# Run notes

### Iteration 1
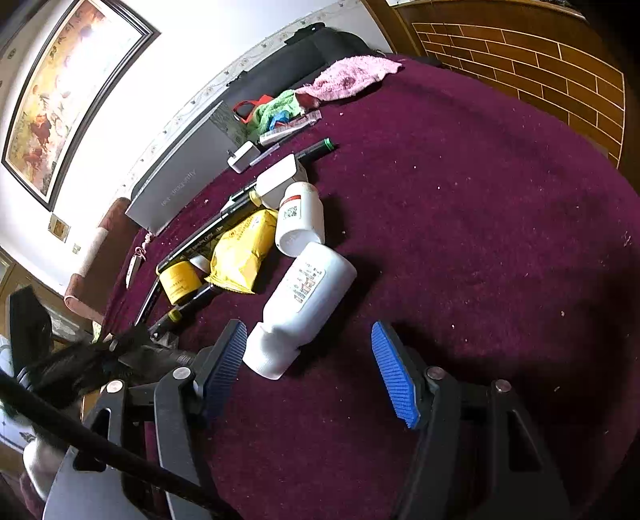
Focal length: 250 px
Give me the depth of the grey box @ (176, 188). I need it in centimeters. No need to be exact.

41 centimetres

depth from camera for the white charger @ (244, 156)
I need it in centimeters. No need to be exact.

35 centimetres


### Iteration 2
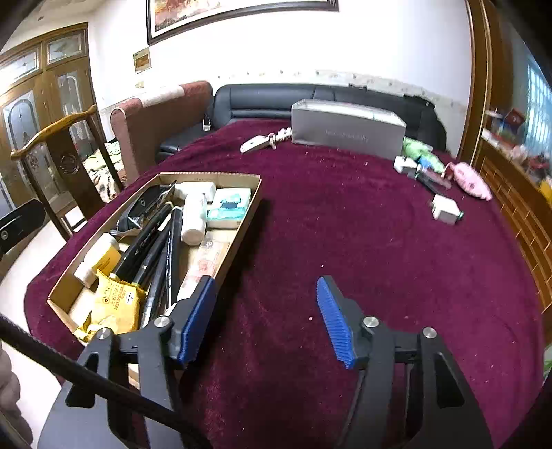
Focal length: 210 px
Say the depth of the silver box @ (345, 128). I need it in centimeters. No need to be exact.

44 centimetres

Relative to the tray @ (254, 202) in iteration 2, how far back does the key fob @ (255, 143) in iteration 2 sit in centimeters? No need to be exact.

20 centimetres

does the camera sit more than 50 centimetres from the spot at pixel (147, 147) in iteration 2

yep

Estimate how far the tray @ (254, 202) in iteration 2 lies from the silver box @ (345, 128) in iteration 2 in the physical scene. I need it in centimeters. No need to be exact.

33 centimetres

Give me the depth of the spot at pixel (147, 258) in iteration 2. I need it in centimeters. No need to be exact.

22 centimetres

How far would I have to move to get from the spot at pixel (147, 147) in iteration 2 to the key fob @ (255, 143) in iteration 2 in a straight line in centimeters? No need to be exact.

111 centimetres

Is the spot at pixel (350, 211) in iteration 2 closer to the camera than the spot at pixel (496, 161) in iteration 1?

nope

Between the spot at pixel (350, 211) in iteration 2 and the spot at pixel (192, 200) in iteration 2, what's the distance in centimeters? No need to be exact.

23 centimetres

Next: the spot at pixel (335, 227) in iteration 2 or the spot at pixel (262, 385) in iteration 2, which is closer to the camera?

the spot at pixel (262, 385) in iteration 2

